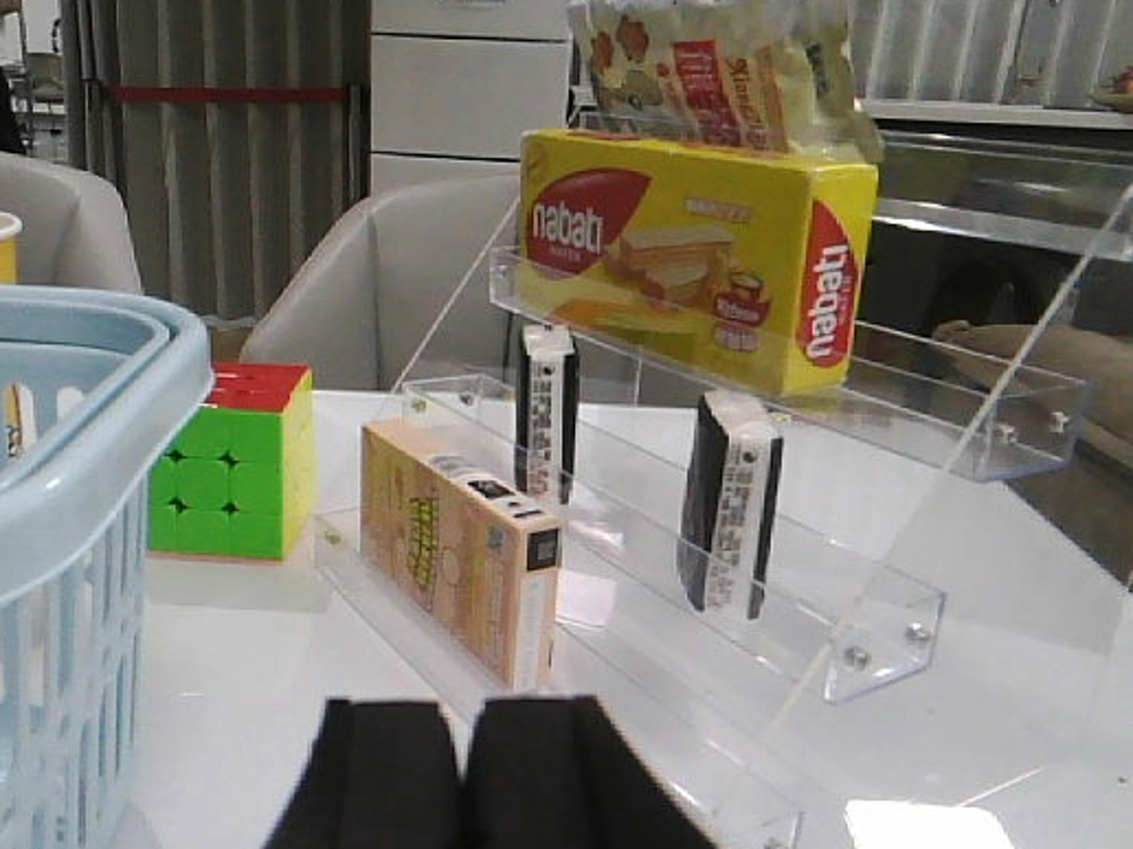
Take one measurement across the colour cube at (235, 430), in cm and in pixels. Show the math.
Real size ~ 11.6 cm
Endpoints: (230, 555), (238, 362)
Size in the image = sqrt((238 - 230)**2 + (555 - 362)**2) = 193 px
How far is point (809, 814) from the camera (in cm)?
42.6
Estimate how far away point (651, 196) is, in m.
0.484
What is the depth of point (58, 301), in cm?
38.3
